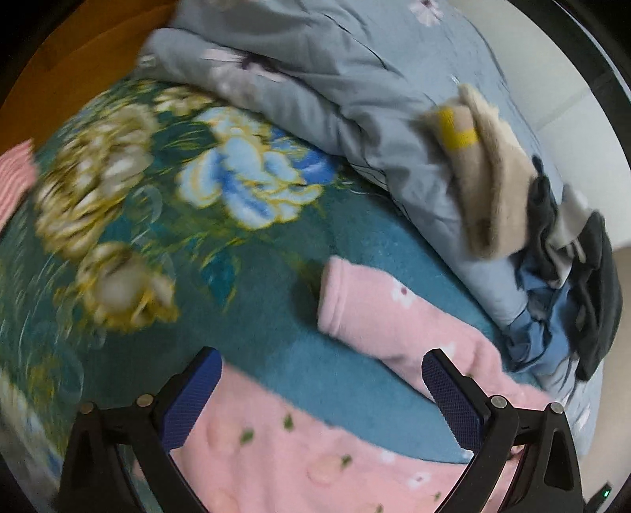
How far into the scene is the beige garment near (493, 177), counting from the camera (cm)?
19.0

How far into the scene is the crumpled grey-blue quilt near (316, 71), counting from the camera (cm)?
20.4

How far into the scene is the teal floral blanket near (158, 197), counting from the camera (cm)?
21.3

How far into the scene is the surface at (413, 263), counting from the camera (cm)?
27.7

